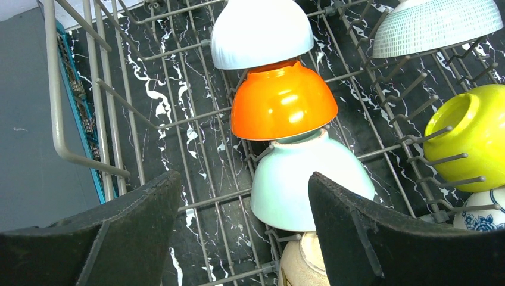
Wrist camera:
Operator: From the jaws, how far left or right is the glossy yellow round bowl at (x=472, y=112)? Measure in centimetres.
Robot: right 20.7 centimetres
Operator: which way to nudge the arm for the orange bowl at (x=284, y=104), left or right
Robot: right
Operator: Side offset from my fingertips to the white bowl at (x=262, y=32)? Measure in centimetres.
Robot: right 1.6 centimetres
Operator: What forward distance along the tool axis separates the fingertips from the white bowl at (x=262, y=32)? Measure in centimetres.
Robot: 16.1 centimetres
Operator: how much further does the gripper need to advance to be level with the glossy yellow round bowl at (x=472, y=112)
Measure in centimetres.
Robot: 8.9 centimetres
